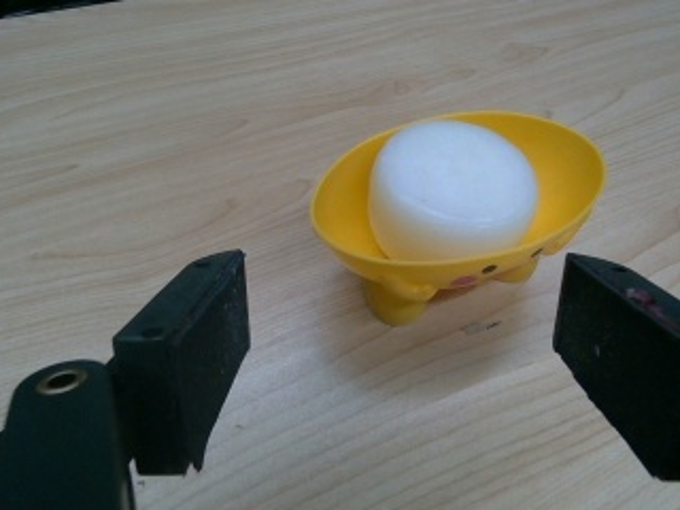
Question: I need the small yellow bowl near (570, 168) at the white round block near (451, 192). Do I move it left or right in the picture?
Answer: left

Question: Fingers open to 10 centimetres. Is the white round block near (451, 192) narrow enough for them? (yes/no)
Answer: Yes.

